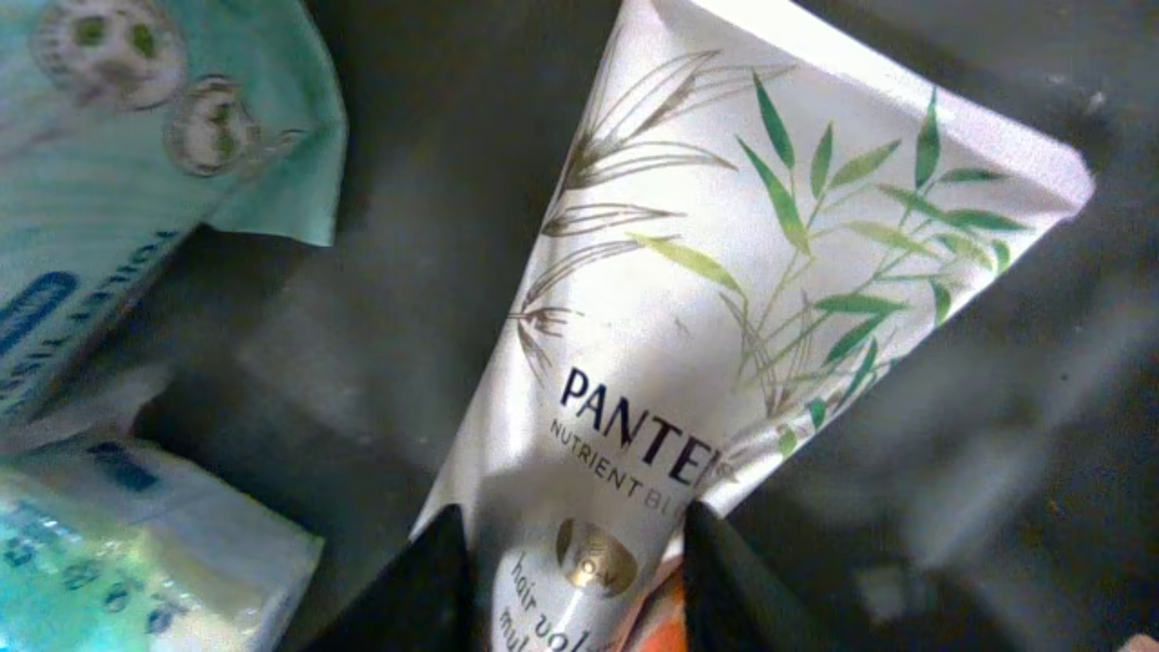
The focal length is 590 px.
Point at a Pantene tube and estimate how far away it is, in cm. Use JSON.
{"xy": [727, 310], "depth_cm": 9.4}
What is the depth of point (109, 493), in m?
0.096
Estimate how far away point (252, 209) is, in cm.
10.1
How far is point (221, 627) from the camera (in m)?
0.093
